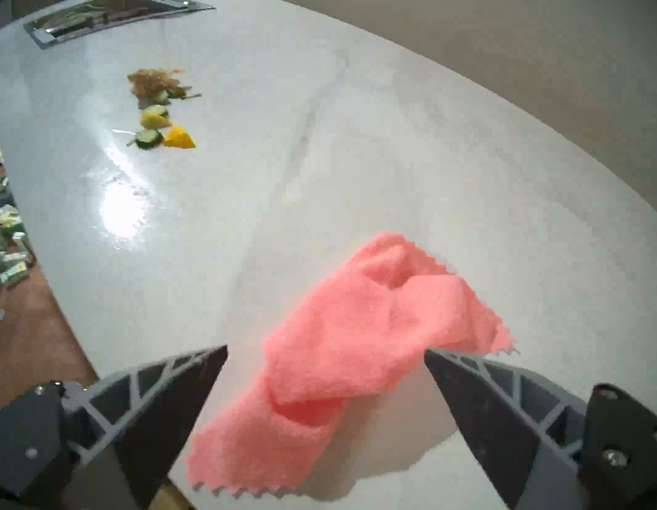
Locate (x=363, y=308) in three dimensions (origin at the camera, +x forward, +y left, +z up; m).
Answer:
(0.196, -0.023, -0.035)

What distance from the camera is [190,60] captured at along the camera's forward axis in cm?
44.9

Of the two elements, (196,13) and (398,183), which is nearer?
(398,183)

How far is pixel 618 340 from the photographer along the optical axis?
0.261 meters

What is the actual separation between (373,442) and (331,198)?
217 mm

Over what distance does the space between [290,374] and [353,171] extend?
0.248 meters

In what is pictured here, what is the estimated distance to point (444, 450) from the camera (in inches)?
6.78

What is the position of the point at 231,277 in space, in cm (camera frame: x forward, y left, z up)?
(22.5, 7.4, -1.6)

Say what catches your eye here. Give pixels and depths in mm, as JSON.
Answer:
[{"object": "cloth", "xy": [350, 350], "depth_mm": 165}]

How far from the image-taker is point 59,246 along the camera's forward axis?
20.9cm

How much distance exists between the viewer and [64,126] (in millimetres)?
298

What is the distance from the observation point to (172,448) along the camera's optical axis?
0.238 ft

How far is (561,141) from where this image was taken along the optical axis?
1.886ft

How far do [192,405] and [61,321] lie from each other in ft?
0.550

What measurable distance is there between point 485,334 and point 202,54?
0.580m

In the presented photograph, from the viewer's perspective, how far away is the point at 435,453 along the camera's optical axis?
17.0 cm

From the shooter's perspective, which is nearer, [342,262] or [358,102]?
[342,262]

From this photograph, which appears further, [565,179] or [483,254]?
[565,179]
